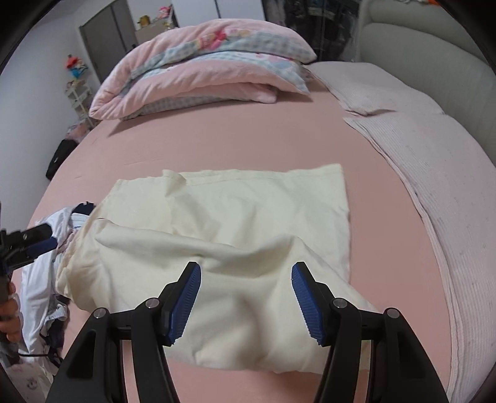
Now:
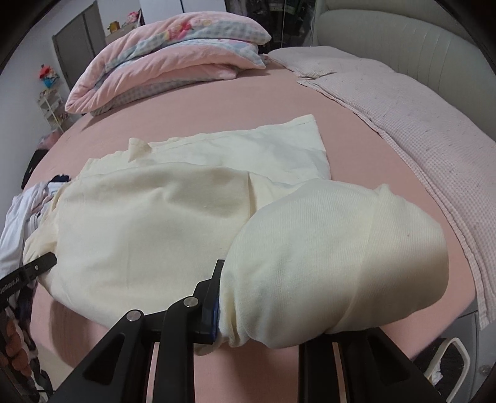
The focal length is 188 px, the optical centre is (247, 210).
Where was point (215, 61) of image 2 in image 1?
[253, 80]
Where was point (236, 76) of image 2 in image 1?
[276, 100]
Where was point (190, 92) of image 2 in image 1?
[224, 116]
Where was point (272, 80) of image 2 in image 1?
[315, 111]
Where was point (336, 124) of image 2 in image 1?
[381, 200]
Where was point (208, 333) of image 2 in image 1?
on the gripper
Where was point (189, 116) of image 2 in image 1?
[222, 158]
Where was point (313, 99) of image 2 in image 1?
[360, 153]
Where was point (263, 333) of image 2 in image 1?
moved
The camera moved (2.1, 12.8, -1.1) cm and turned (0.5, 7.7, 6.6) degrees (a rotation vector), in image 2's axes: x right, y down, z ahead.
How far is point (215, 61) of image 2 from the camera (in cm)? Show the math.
Same point in image 1: (253, 80)
Lens distortion: too large to triangulate
Depth by eye ≈ 50.6 cm
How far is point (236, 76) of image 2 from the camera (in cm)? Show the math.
Same point in image 1: (276, 100)
Lens distortion: too large to triangulate
Depth by eye ≈ 56.8 cm
